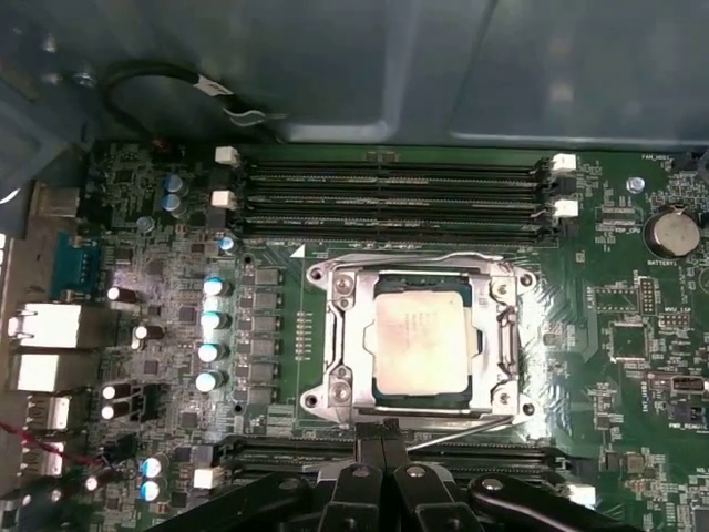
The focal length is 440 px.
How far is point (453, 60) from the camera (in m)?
0.15
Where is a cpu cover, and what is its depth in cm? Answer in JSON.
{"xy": [338, 334], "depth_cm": 19.0}
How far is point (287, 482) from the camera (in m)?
0.10
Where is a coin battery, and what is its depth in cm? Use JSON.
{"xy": [672, 232], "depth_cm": 19.3}
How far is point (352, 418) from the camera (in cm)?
18.6
